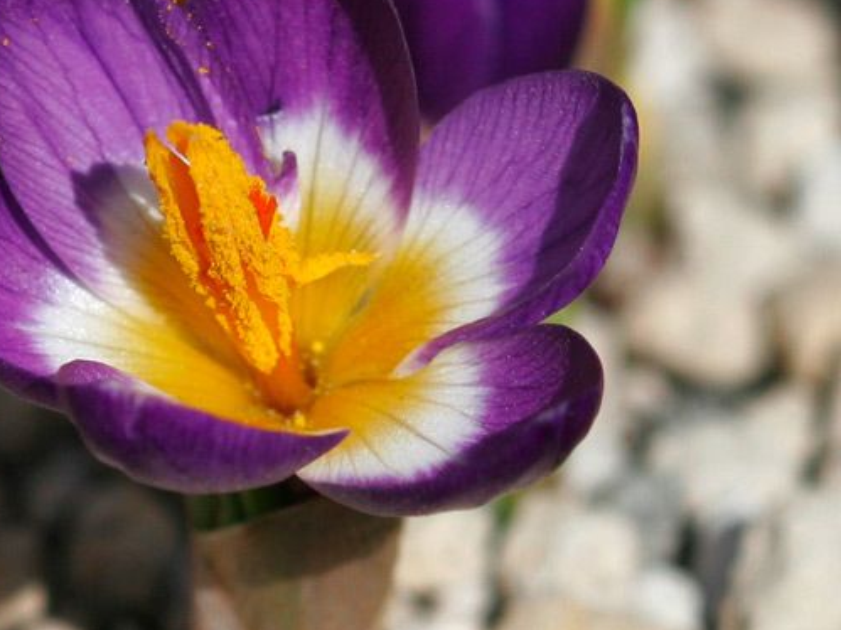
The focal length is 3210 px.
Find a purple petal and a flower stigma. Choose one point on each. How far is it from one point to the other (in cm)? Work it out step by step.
Purple petal: pixel (81, 103), depth ≈ 21.0 cm
Flower stigma: pixel (240, 256), depth ≈ 20.4 cm
Gap in the image plane ≈ 1.4 cm
Depth gap = 21.0 − 20.4 = 0.6 cm
Total distance = √(gap in the image plane² + depth gap²) = √(1.4² + 0.6²) = 1.5 cm
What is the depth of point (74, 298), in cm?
21.0
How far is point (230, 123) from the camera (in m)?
0.212
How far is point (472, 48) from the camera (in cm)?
22.4
